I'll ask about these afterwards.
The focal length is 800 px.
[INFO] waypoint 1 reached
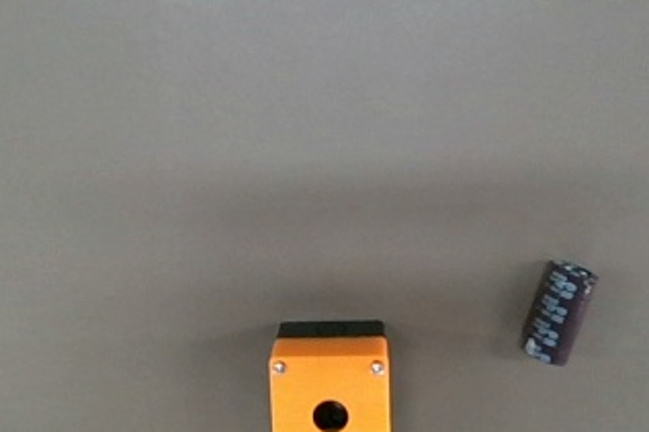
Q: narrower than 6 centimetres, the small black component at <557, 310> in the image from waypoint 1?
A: Yes.
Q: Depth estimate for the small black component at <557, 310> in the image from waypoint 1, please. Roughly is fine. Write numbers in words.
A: Fifty centimetres.
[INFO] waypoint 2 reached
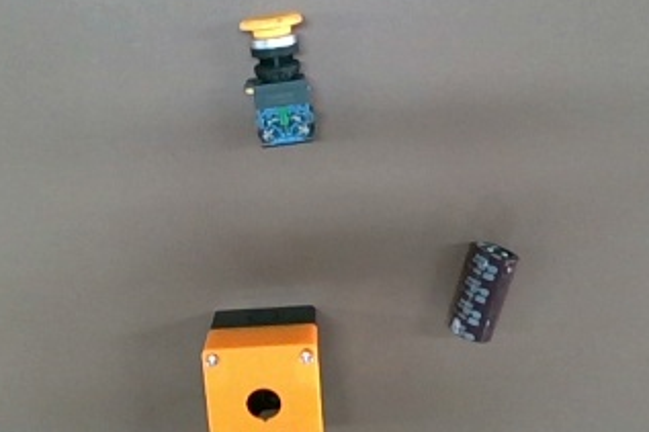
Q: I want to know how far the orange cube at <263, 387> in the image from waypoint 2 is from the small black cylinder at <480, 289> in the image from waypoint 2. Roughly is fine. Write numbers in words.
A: Fifteen centimetres.
